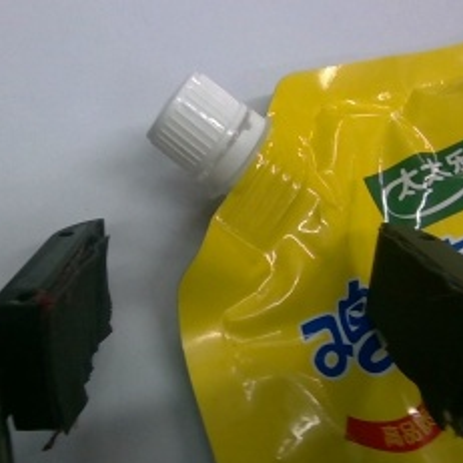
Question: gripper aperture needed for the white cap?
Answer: 0.023 metres

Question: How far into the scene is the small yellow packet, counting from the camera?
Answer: 0.100 metres

